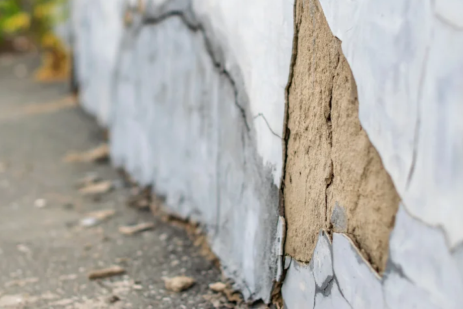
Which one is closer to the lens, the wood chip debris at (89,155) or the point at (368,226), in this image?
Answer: The point at (368,226)
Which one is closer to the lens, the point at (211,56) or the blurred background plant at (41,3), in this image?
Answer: The point at (211,56)
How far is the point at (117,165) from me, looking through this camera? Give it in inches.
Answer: 57.4 in
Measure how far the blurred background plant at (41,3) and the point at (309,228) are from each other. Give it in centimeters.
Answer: 165.8 cm
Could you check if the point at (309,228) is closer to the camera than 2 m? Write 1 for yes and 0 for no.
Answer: 1
